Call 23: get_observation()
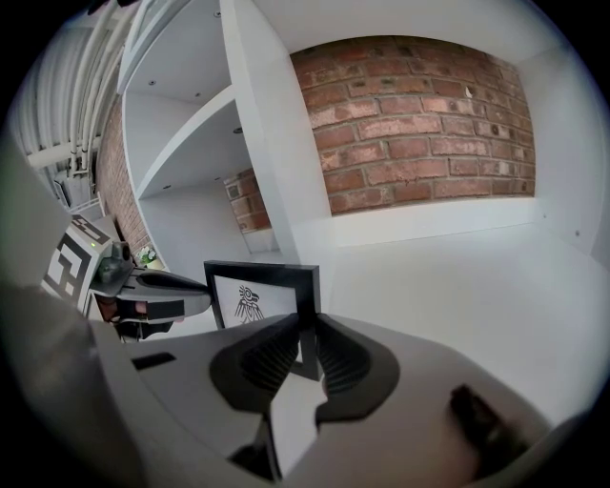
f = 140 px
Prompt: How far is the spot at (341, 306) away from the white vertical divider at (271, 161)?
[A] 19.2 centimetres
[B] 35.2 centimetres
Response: [A]

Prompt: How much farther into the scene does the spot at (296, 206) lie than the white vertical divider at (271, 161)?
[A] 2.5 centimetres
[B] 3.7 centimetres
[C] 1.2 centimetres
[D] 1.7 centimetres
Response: [B]

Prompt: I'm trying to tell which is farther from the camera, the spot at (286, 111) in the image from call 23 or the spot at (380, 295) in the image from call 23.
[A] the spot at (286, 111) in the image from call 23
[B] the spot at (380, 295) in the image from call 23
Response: [B]

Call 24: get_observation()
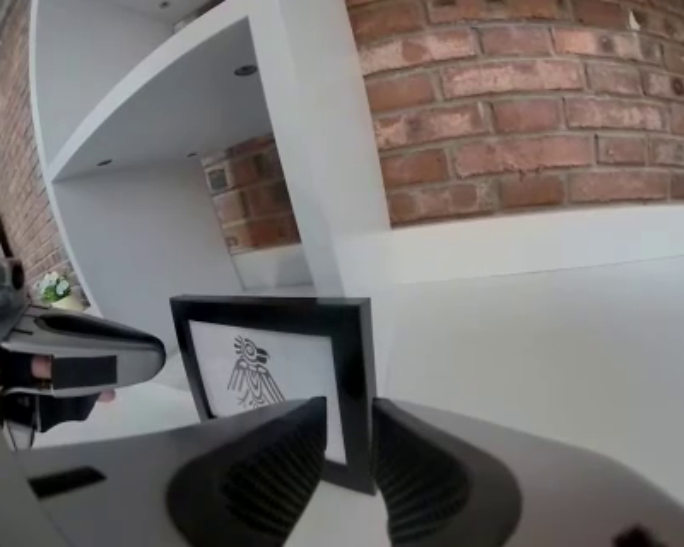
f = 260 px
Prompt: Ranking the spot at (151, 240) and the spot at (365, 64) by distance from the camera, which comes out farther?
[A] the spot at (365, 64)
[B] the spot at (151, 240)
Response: [A]

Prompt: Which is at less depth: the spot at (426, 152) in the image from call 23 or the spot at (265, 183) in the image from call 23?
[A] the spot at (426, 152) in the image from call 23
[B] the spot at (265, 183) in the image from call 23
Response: [B]

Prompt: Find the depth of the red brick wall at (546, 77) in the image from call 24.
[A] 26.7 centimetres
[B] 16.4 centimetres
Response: [A]

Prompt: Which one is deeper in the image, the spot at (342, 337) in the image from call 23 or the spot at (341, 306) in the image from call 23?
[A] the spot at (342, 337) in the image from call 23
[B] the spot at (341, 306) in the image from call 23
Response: [B]

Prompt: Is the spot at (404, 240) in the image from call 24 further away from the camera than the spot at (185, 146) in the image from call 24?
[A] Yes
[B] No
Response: [A]

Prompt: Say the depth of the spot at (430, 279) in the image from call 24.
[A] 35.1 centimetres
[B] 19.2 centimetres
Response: [A]

